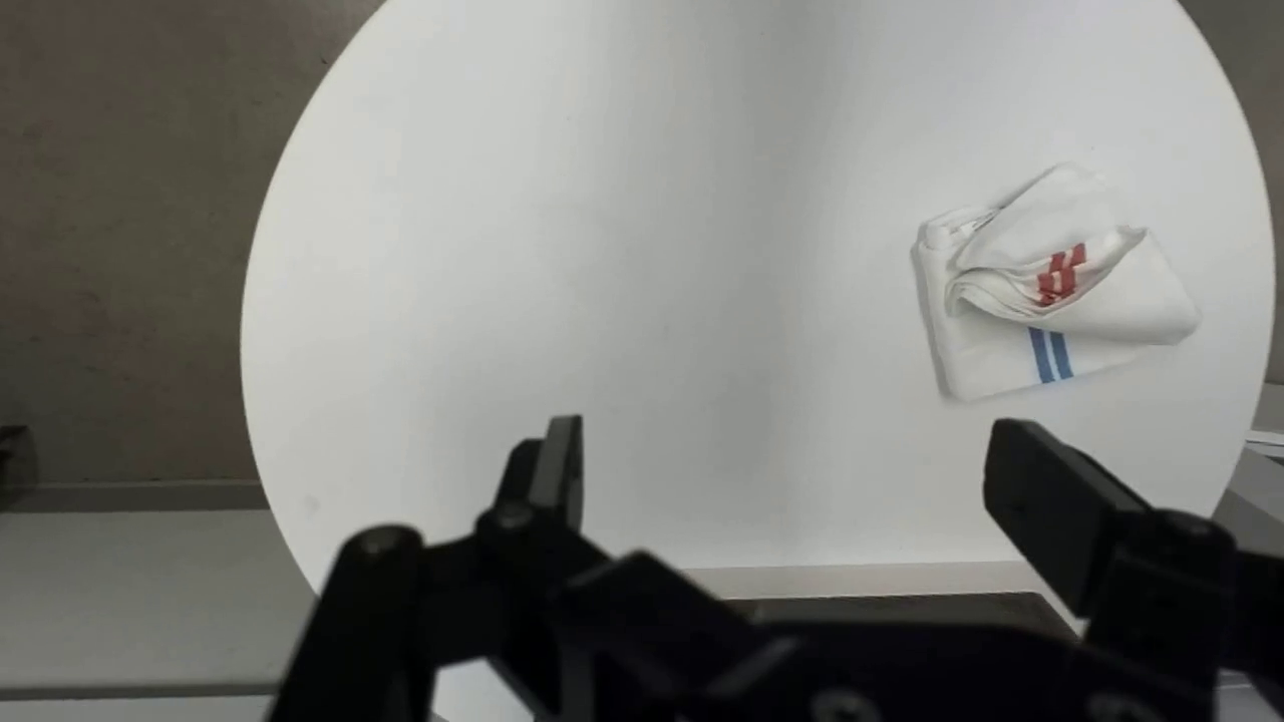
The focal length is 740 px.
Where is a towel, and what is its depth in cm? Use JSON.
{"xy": [1058, 297], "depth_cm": 55.2}
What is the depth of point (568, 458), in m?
0.14
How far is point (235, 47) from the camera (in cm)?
136.6
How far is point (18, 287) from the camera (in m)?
1.51
